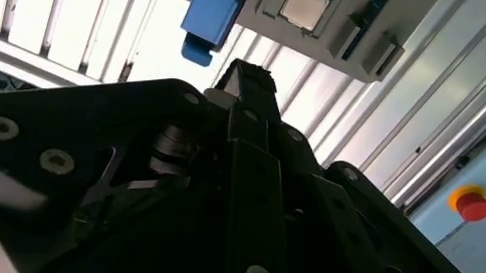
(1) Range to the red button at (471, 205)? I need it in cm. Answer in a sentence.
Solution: Along the camera's viewing axis, the red button at (471, 205) is 39.4 centimeters out.
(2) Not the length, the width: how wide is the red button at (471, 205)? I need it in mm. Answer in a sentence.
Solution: A grasp on the red button at (471, 205) requires a jaw opening of about 31 millimeters.
